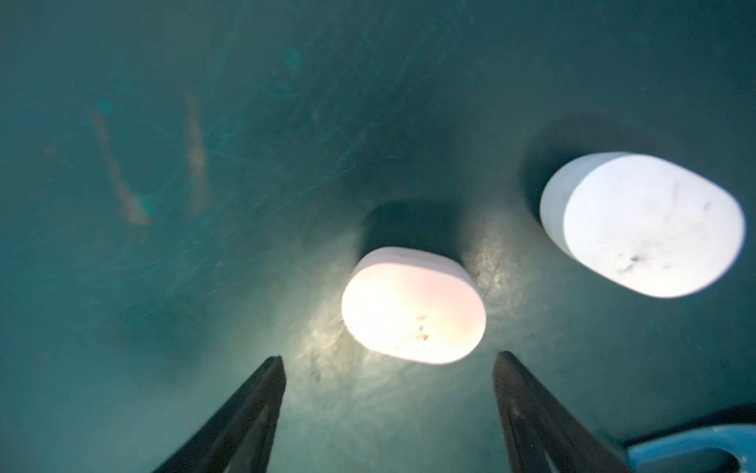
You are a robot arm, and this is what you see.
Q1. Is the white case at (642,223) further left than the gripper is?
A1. No

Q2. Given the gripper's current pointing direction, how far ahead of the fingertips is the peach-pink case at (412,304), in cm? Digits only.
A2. 1.9

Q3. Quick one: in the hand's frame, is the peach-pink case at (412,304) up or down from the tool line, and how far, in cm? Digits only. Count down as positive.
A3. -1.0

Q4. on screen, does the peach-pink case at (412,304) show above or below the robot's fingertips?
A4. Above

